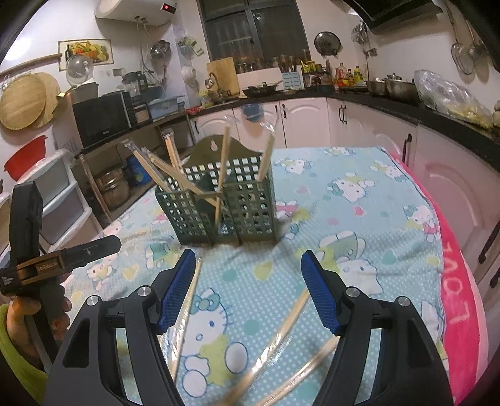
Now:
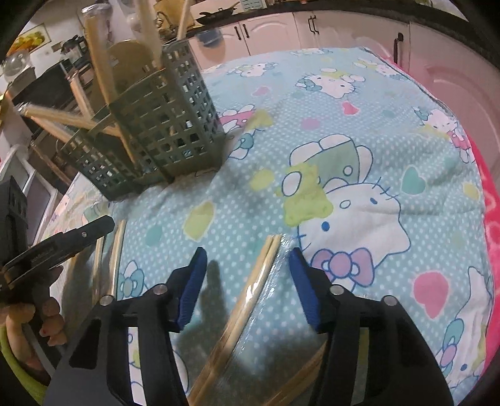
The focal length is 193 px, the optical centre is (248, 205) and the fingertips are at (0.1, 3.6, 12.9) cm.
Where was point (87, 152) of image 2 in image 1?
[183, 206]
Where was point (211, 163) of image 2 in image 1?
[271, 238]
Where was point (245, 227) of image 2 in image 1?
[292, 277]
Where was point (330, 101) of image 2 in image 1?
[347, 204]
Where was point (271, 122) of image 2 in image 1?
[309, 217]
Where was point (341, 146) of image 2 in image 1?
[349, 238]
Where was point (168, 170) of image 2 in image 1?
[241, 236]
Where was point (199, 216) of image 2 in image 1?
[263, 268]
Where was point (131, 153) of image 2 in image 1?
[219, 219]
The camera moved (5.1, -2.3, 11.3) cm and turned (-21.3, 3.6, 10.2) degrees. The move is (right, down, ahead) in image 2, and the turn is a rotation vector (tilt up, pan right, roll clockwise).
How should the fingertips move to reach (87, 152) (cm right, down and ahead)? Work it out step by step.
In image 1: (183, 206)
Lens distortion: too large to triangulate
Estimated depth ≈ 14.6 cm
Right of the camera ≈ -17.2 cm
Down from the camera ≈ -5.7 cm
From the fingertips = (right, down, depth) - fingertips = (-17.2, -5.7, 14.6) - (0.1, 3.6, 12.9) = (-17.3, -9.3, 1.7) cm
If I closed now, would that point be between the fingertips? no
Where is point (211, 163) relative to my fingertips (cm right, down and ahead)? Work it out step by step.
In image 1: (271, 238)
Lens distortion: small
With the camera's turn undone = (271, 238) rotated by (21.3, -3.6, -10.2) degrees = (258, 162)
Disparity in x = 258 - 211 = 47 px
Pixels from centre = 258 - 248 = 10 px
Depth = (focal length * move right - pixels from centre * move ahead) / disparity = (193 * 5.1 - 10 * 11.3) / 47 = (984.3 - 113) / 47 = 871.3 / 47 = 18.5 cm
Right of the camera ≈ -3.7 cm
Down from the camera ≈ -4.2 cm
From the fingertips = (right, down, depth) - fingertips = (-3.7, -4.2, 18.5) - (0.1, 3.6, 12.9) = (-3.8, -7.8, 5.6) cm
If I closed now, would that point be between the fingertips? no
